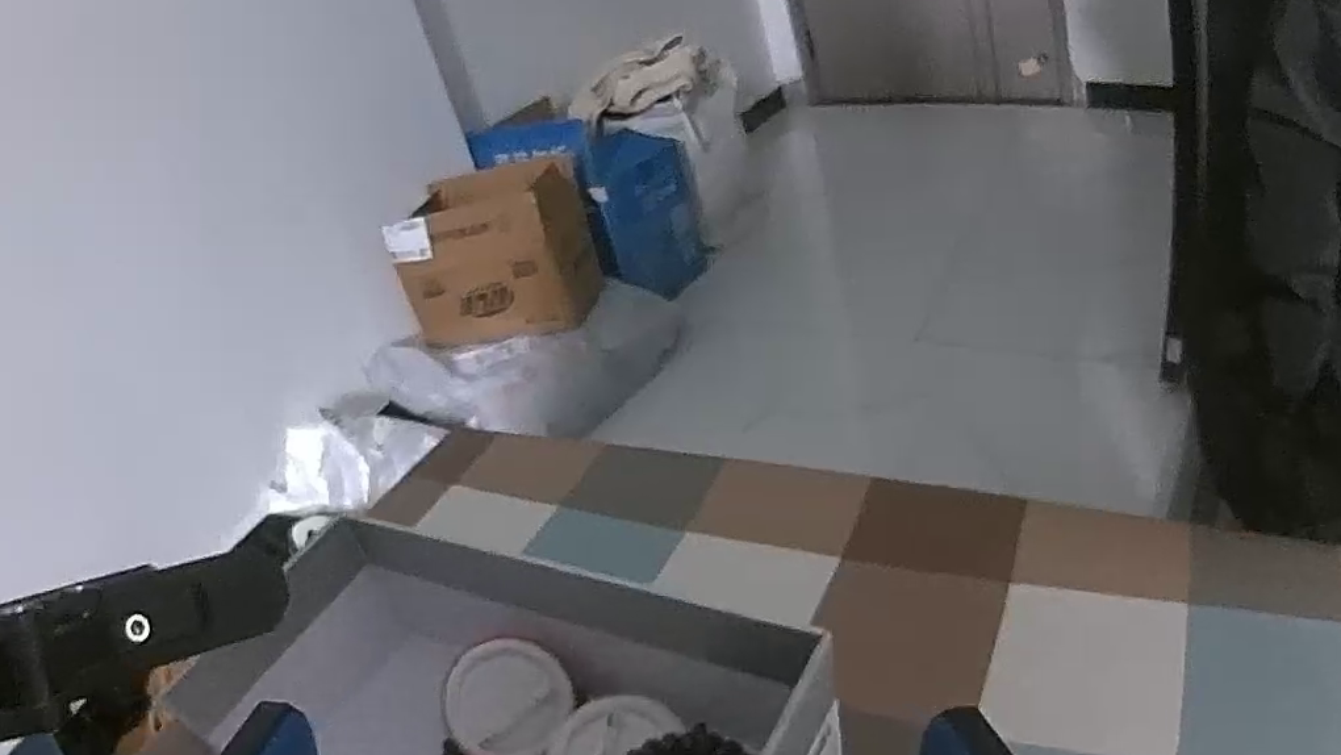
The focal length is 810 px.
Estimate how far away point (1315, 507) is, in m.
0.316
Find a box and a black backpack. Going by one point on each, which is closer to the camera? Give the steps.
Box: pixel (493, 258), depth ≈ 112.3 cm
Black backpack: pixel (1290, 412), depth ≈ 31.9 cm
Comparison: 31.9 < 112.3
Closer: black backpack
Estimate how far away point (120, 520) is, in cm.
93.0
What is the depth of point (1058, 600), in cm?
23.9
